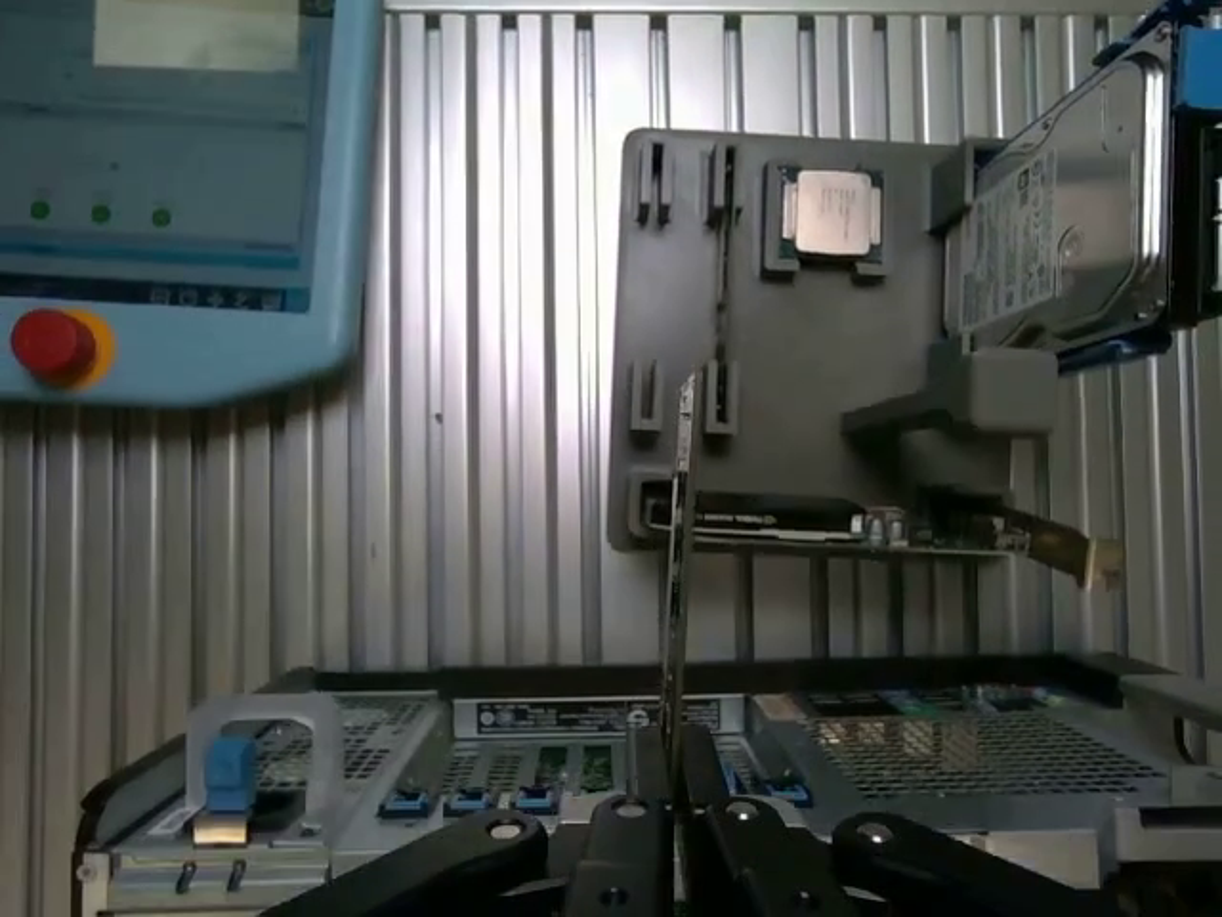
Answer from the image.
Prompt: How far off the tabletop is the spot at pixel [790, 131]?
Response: around 0.0 cm

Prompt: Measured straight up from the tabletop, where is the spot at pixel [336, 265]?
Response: around 3.7 cm

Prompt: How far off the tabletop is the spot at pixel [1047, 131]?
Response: around 10.2 cm

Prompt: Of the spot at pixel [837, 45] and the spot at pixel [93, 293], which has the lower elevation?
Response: the spot at pixel [837, 45]

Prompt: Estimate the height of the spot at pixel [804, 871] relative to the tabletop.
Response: around 29.7 cm

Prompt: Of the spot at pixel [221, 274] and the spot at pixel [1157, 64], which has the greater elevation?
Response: the spot at pixel [1157, 64]

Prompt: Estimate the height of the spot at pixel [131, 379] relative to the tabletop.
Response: around 3.9 cm

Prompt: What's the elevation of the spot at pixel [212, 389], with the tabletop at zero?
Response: around 3.8 cm

